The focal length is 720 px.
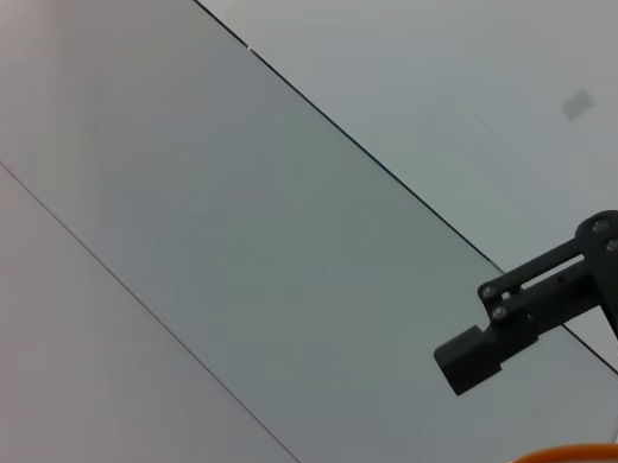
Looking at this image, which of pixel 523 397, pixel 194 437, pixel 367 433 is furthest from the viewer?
pixel 523 397

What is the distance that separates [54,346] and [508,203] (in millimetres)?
515

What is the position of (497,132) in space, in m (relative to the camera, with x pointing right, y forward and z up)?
(0.204, 0.797, 0.108)

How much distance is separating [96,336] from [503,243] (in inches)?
19.07

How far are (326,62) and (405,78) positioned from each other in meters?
0.096

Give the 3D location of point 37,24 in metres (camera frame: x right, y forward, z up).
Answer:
(-0.270, 0.726, 0.206)

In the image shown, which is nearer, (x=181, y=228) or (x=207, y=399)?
(x=207, y=399)

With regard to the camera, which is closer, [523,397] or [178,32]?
[523,397]

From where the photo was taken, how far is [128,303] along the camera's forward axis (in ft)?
1.907

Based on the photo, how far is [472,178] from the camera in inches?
32.50

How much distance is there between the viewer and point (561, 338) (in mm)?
819

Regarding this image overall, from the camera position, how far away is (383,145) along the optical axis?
855 millimetres

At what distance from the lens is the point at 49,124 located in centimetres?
65.7

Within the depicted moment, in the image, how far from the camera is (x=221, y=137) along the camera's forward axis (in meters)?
0.757

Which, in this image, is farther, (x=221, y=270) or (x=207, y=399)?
(x=221, y=270)

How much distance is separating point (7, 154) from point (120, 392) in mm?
234

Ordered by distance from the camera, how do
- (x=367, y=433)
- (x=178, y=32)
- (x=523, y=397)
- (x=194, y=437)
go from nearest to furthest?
1. (x=194, y=437)
2. (x=367, y=433)
3. (x=523, y=397)
4. (x=178, y=32)

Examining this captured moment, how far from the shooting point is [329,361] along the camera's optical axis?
645 mm

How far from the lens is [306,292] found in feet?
2.238

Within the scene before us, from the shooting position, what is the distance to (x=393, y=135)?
33.29 inches

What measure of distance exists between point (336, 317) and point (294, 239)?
0.093m

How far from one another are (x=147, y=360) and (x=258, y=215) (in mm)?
210

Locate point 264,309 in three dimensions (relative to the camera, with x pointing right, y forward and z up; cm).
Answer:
(-4.0, 64.6, -7.0)
